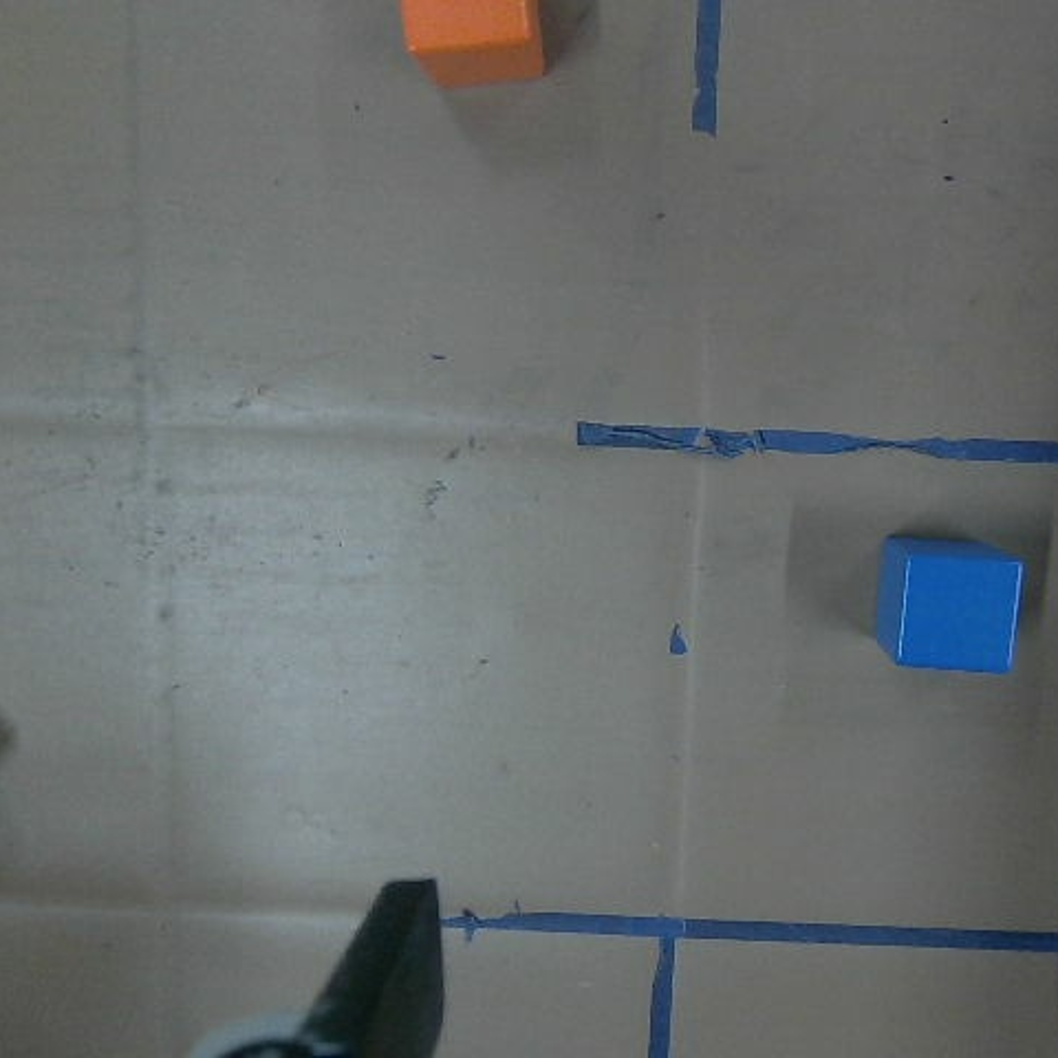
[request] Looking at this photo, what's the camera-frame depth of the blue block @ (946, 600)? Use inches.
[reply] about 16.8 in
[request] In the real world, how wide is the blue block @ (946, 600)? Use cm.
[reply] about 6.0 cm
